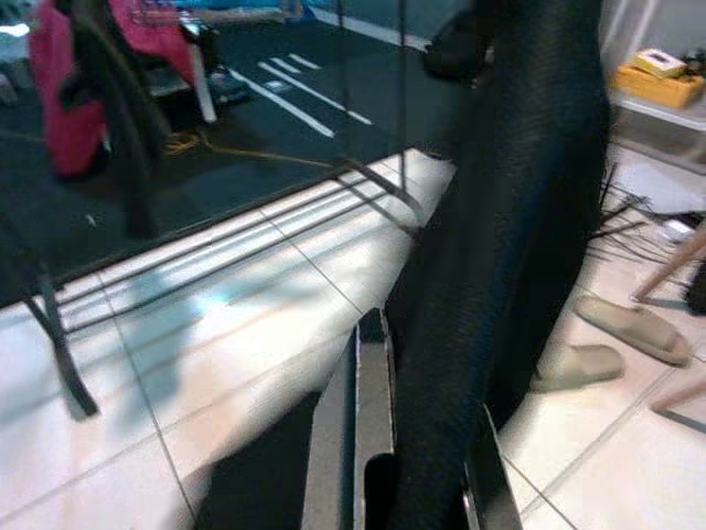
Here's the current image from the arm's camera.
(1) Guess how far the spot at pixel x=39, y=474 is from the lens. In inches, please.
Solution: 34.5
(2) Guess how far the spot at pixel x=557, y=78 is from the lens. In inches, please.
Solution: 3.2
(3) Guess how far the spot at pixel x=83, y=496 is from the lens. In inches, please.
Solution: 33.6
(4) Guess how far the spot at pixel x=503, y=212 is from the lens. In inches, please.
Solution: 2.9
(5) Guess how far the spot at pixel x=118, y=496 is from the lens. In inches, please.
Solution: 33.5
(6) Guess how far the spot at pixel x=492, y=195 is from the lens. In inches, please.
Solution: 3.0
